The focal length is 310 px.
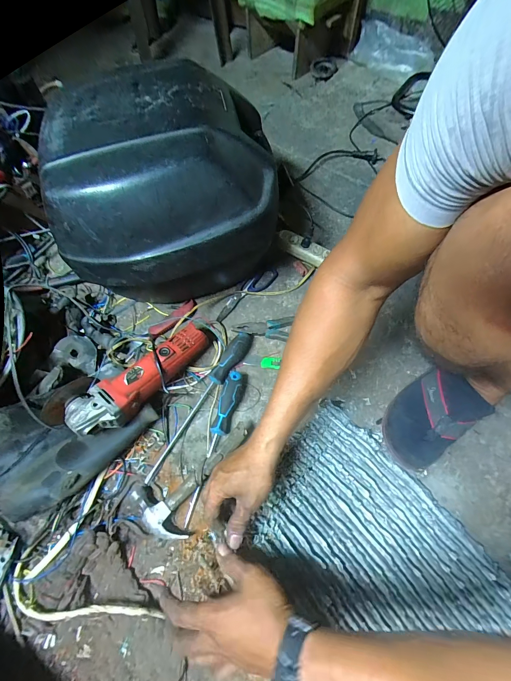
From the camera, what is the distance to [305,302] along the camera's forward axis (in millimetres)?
369

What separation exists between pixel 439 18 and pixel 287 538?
4.490 ft

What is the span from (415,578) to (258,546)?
224mm

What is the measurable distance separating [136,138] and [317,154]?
2.109ft

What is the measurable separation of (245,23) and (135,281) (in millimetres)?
1214

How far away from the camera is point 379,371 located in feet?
1.963

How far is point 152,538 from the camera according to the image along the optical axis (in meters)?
0.481

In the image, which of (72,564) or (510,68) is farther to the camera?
(72,564)

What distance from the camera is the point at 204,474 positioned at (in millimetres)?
496

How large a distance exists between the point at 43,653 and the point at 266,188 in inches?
29.06

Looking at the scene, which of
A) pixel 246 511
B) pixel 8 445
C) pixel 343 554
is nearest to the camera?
pixel 246 511

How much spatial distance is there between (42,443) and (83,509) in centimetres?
12.6

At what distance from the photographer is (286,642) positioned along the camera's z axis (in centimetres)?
28.6

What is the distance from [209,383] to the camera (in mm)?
596

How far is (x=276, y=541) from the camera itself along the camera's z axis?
0.425 metres

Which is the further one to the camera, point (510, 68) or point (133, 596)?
point (133, 596)

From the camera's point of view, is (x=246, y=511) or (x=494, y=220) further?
(x=246, y=511)

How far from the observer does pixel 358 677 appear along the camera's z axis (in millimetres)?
247

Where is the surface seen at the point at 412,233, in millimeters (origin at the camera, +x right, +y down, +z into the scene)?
(125, -85, 248)

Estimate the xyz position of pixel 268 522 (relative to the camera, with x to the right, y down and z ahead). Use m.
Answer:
(0.018, 0.256, 0.438)

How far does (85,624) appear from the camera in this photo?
432 millimetres

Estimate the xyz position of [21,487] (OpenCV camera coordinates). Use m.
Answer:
(-0.338, 0.212, 0.449)

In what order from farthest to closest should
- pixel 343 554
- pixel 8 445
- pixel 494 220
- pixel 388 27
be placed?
pixel 388 27
pixel 8 445
pixel 343 554
pixel 494 220
